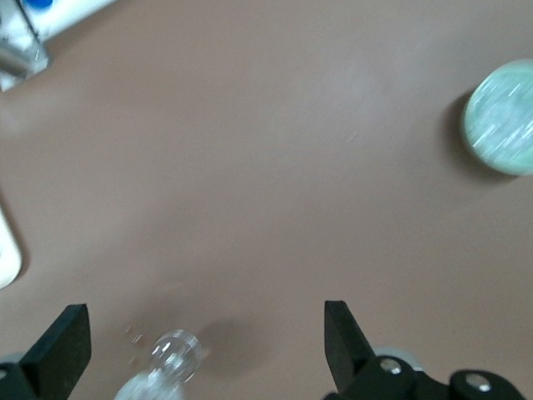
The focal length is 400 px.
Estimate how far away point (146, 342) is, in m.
0.576
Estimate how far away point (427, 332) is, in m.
0.547
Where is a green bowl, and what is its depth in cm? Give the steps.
Pixel: (512, 113)
Edges: (511, 62), (511, 174)
Size in the image = 174 - 62 = 112 px
Physical size: about 14.5 cm
Depth = focal length * physical size / size in the image = 400 * 14.5 / 112 = 51.8 cm
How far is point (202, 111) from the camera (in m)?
0.584
